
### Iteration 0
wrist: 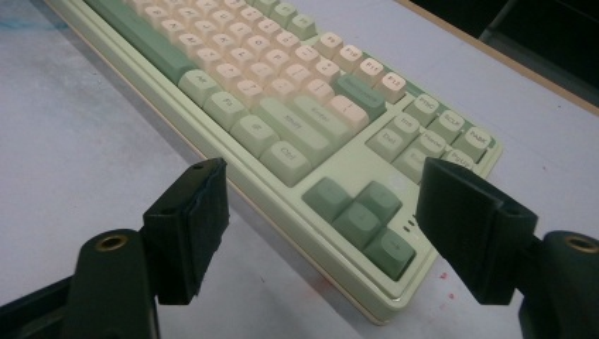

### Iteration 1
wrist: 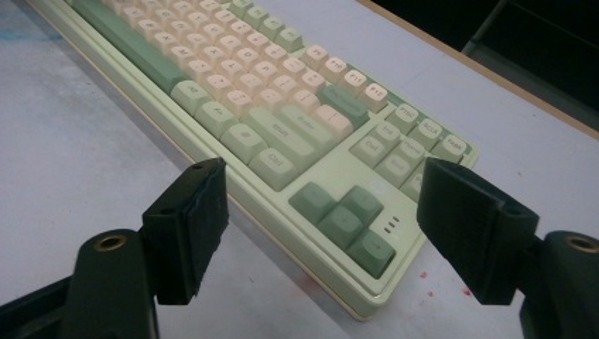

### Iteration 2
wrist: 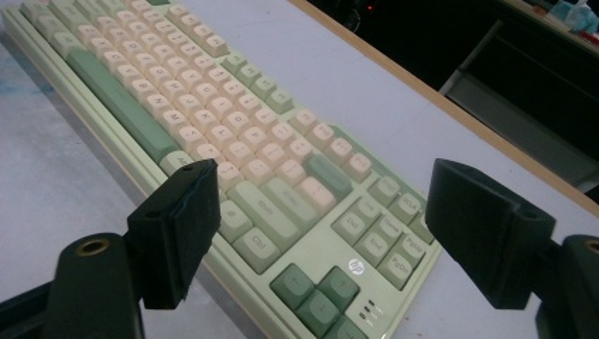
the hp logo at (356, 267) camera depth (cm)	19
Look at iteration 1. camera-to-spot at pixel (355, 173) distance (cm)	18
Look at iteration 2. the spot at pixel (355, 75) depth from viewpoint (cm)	41
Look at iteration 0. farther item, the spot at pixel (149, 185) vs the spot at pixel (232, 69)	spot at pixel (232, 69)
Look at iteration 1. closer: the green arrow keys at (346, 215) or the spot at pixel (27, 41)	green arrow keys at (346, 215)
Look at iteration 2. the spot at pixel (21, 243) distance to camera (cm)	16
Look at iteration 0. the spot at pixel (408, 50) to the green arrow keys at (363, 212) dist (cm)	26
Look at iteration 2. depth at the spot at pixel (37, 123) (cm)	21
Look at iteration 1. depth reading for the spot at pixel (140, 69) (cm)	20
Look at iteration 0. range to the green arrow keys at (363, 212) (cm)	14
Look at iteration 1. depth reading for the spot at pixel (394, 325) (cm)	15
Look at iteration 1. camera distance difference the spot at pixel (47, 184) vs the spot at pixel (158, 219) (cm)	9
